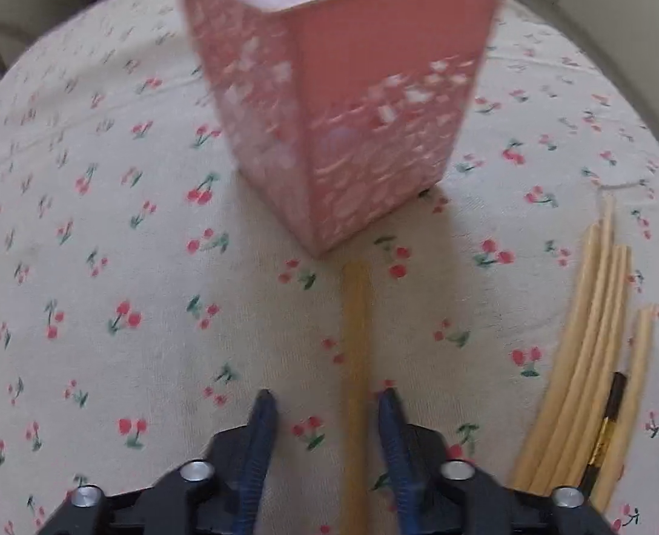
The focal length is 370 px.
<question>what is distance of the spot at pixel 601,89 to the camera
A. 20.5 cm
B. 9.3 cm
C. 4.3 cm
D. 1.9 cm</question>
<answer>A.</answer>
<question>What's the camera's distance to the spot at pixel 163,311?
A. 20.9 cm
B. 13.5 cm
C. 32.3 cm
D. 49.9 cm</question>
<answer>B.</answer>
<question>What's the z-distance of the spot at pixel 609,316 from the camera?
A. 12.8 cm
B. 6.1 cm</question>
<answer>A.</answer>
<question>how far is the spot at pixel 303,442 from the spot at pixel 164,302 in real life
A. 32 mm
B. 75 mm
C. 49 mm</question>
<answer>B.</answer>
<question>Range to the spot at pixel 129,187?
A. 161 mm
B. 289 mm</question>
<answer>A.</answer>
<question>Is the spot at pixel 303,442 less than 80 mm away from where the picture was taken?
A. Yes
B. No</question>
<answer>B.</answer>
